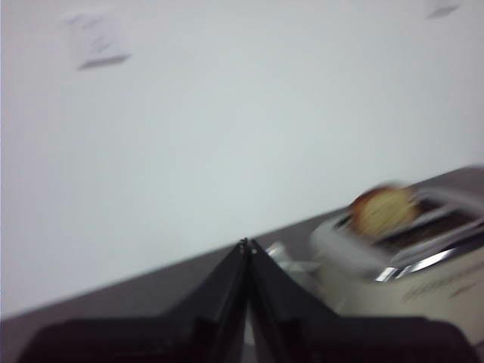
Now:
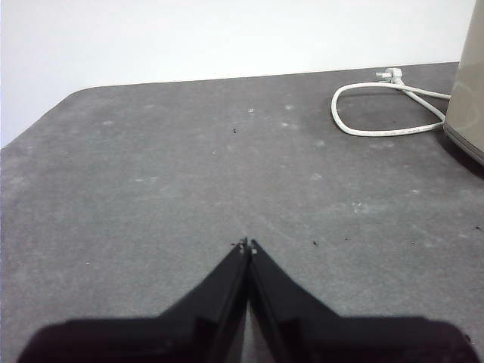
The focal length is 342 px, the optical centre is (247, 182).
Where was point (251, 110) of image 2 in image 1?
hidden
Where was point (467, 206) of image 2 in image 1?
out of view
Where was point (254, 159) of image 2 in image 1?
out of view
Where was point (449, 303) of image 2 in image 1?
out of view
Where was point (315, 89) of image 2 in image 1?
hidden
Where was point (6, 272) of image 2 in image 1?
out of view
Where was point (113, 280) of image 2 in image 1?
out of view
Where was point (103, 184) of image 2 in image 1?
out of view
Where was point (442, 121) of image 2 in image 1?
hidden
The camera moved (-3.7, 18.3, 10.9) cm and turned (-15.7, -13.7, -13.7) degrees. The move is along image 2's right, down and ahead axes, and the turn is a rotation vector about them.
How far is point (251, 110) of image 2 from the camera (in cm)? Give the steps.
In image 1: hidden, so can't triangulate
Estimated depth ≈ 58.2 cm
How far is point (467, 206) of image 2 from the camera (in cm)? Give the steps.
In image 1: out of view, so can't triangulate
Estimated depth ≈ 33.3 cm
